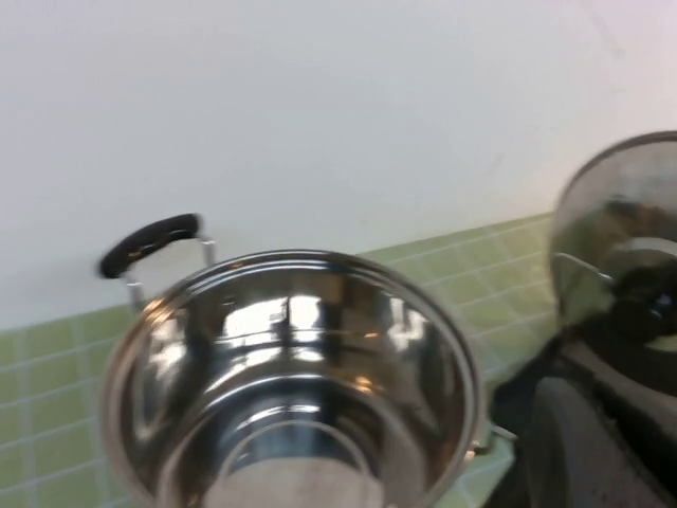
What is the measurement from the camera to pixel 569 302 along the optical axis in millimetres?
537

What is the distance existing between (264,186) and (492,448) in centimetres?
29.9

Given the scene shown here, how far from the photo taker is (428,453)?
1.498ft

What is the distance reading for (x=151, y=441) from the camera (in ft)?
1.42

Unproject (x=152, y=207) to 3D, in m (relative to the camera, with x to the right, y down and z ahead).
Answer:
(-0.159, -0.048, 0.562)

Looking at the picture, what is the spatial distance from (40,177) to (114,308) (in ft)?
0.58

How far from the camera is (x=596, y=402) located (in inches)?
3.89

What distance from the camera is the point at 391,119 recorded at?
1.910ft

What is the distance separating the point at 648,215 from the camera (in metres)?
0.44

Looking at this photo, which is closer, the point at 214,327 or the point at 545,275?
the point at 214,327

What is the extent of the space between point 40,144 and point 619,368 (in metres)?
0.49

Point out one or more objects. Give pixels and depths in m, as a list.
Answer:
- lid (624, 216): 0.461 m

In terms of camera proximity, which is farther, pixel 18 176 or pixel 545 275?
pixel 545 275

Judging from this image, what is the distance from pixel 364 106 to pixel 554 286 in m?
0.23

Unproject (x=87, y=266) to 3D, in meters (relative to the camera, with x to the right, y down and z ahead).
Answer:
(-0.226, 0.003, 0.588)

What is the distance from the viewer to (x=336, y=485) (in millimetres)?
475

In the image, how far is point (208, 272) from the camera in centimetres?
46.4
